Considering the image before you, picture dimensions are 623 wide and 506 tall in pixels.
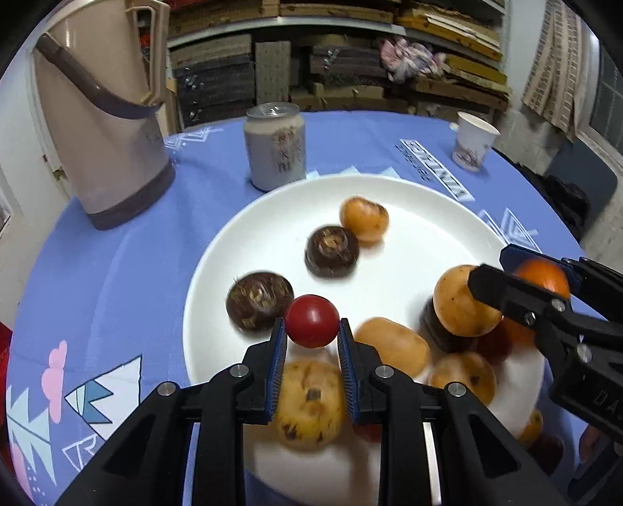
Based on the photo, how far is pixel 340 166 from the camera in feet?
0.993

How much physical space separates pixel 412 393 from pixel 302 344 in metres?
0.061

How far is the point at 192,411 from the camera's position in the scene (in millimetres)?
59

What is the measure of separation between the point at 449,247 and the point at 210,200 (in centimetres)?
25.7

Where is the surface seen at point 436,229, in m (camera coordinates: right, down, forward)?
(0.119, -0.024, 0.210)

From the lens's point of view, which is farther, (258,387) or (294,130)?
(294,130)

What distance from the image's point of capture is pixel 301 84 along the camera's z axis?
1.250 metres

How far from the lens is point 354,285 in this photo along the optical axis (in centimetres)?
17.8

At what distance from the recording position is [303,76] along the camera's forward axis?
1175mm

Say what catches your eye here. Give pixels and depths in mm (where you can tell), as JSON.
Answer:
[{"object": "white plate", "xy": [421, 200], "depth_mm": 214}, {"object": "drink can", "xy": [275, 147], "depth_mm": 221}, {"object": "tall beige thermos", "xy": [102, 114]}, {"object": "small red tomato", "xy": [312, 321], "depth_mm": 108}, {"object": "paper cup", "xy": [473, 141], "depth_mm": 285}]

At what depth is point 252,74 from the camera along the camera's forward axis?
2.997ft

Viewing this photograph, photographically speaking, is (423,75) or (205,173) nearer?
(205,173)

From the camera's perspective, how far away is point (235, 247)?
17.3cm

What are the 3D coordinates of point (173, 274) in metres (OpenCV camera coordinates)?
(-0.123, 0.018, 0.191)

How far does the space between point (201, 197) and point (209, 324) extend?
0.597ft

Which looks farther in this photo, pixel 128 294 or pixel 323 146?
pixel 323 146

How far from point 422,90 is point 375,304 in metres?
1.238

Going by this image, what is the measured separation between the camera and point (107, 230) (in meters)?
0.238
